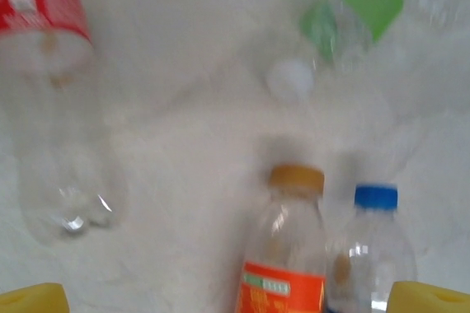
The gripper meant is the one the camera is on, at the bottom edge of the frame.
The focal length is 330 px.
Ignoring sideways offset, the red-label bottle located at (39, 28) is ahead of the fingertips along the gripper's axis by 12.7 cm.
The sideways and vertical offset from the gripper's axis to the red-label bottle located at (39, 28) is 10.2 cm to the left and 6.9 cm up.
